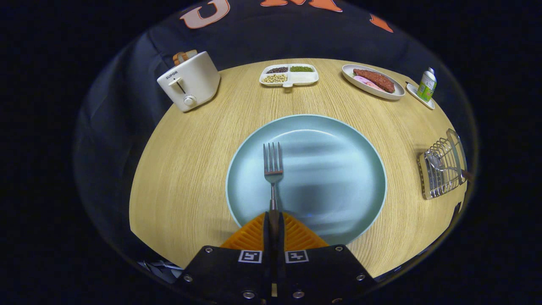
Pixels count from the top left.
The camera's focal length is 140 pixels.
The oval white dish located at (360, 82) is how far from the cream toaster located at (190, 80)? 407 mm
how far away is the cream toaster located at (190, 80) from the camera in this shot 239 mm
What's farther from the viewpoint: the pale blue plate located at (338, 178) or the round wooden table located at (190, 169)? The round wooden table
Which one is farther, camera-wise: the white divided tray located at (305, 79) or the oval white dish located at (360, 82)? The white divided tray
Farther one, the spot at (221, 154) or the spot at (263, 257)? The spot at (221, 154)
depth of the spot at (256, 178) 184 mm
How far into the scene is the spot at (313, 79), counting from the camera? 283 mm
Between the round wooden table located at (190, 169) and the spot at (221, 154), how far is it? 71 mm
